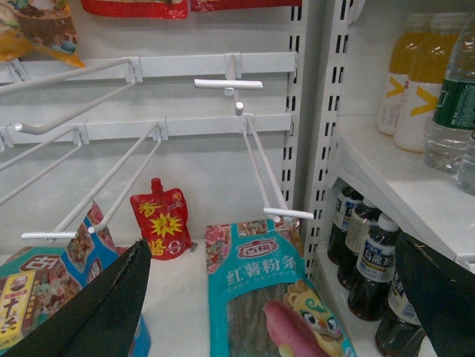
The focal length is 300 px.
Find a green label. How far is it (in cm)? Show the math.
Location: (456, 105)
Opposite edges: (453, 128), (459, 82)
Size in pixels = √((459 − 453)² + (128 − 82)²) = 46 px
Actual size ≈ 5.4 cm
Distance from the camera = focal length × actual size / size in pixels = 300 × 5.4 / 46 = 35.2 cm
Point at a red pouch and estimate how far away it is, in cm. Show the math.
Location: (160, 211)
Opposite edges: (139, 226), (187, 210)
Size in pixels = √((187 − 139)² + (226 − 210)²) = 51 px
Actual size ≈ 9.2 cm
Distance from the camera = focal length × actual size / size in pixels = 300 × 9.2 / 51 = 54.1 cm
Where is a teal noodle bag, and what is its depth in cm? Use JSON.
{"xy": [268, 312], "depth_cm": 42.8}
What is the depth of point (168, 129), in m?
0.493
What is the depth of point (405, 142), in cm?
44.6
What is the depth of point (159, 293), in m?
0.520
